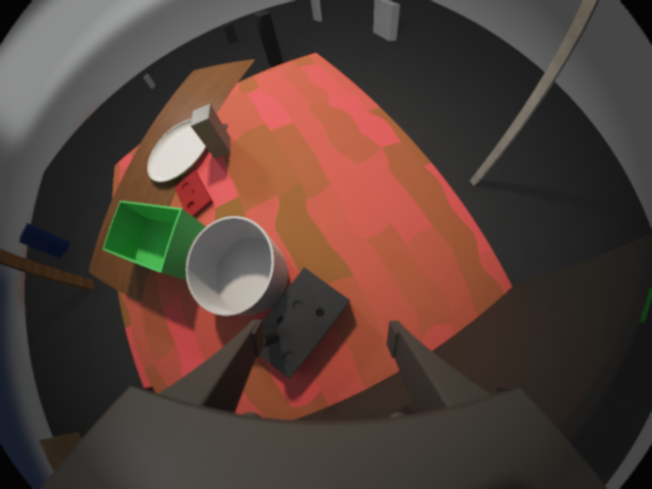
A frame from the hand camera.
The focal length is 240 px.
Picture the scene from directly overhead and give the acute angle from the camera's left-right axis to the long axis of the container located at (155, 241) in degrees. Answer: 11 deg
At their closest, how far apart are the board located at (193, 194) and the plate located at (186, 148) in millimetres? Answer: 13 mm
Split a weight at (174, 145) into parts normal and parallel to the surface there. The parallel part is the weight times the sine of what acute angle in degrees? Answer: 0 deg
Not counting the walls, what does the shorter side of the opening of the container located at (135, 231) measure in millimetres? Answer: 85 mm
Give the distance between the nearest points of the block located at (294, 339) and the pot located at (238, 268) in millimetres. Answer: 8 mm
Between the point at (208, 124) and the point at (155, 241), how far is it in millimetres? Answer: 228 mm
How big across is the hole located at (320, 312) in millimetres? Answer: 10 mm
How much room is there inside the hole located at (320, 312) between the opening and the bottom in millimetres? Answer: 12 mm
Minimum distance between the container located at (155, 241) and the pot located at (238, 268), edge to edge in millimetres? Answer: 32 mm
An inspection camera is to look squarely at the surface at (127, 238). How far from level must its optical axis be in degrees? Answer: 0 deg
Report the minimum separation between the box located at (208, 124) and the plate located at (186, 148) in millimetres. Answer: 8 mm
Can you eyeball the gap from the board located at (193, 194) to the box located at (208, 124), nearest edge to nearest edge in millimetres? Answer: 43 mm
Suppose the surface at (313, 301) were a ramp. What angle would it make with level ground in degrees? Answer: 0 deg
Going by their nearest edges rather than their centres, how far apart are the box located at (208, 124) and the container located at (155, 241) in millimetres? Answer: 139 mm
